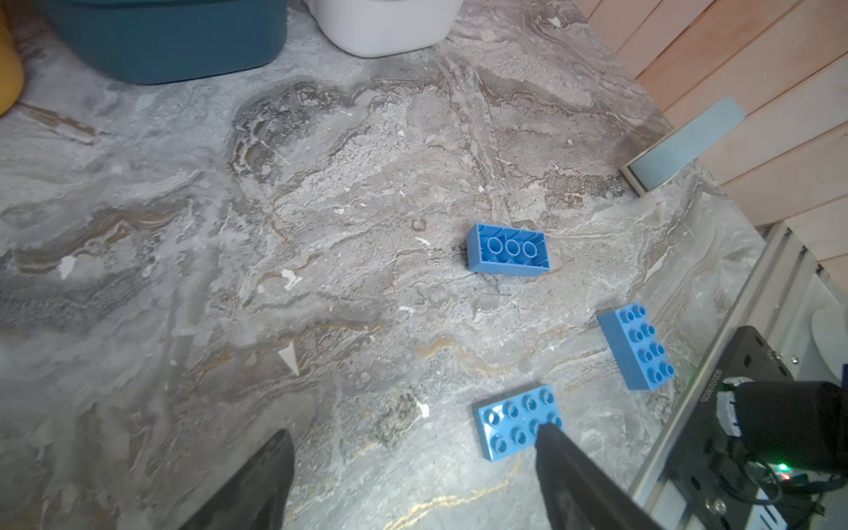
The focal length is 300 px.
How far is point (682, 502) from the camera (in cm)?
23.8
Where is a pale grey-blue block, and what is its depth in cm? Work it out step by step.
Position in the image: (689, 142)
Opposite edges: (629, 184), (741, 108)
Apparent size = √((741 - 629)² + (184 - 108)²) = 135 px
True size ≈ 14.6 cm
Distance = focal length × true size / apparent size = 300 × 14.6 / 135 = 32.4 cm
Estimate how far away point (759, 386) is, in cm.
25.8
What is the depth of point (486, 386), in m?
0.219
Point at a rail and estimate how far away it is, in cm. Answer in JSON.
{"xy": [739, 320], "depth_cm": 32.6}
